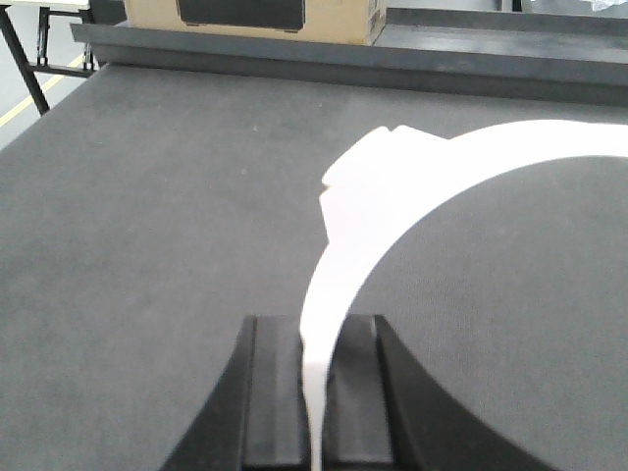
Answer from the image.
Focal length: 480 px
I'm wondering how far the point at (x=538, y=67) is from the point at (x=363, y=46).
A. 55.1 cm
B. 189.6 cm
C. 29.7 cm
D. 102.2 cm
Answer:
C. 29.7 cm
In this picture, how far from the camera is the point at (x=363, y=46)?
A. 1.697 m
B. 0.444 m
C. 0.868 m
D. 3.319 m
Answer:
C. 0.868 m
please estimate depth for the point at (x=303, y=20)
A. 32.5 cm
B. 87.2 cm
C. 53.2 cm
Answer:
B. 87.2 cm
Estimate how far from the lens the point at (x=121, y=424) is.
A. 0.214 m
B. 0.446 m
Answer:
B. 0.446 m
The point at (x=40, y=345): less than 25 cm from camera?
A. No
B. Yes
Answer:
A. No
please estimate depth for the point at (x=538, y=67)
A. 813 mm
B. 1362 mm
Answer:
A. 813 mm
